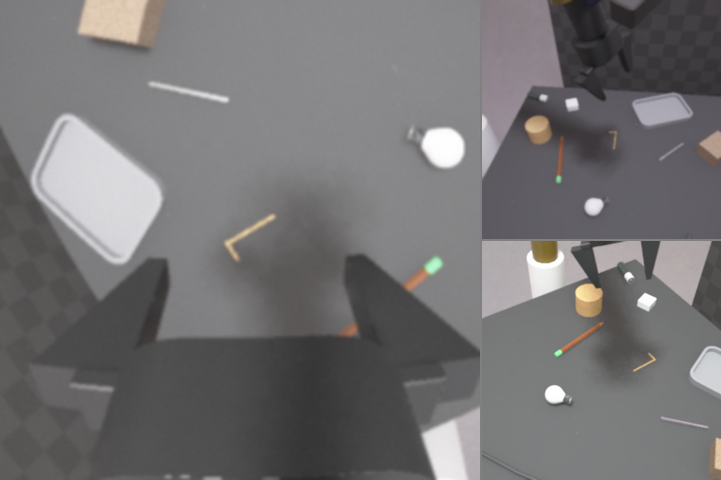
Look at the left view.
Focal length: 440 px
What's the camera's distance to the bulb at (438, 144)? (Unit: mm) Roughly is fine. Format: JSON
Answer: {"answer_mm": 314}
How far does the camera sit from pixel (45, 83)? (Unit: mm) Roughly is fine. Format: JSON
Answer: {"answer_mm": 428}
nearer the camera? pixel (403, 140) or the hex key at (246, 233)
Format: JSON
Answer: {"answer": "pixel (403, 140)"}
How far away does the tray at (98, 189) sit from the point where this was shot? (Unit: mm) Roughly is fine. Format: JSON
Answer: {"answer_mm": 439}
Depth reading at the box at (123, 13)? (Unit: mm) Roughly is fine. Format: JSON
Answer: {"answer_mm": 348}
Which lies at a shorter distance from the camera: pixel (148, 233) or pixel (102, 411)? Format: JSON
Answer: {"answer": "pixel (102, 411)"}
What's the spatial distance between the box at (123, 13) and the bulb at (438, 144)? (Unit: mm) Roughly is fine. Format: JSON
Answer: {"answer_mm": 292}
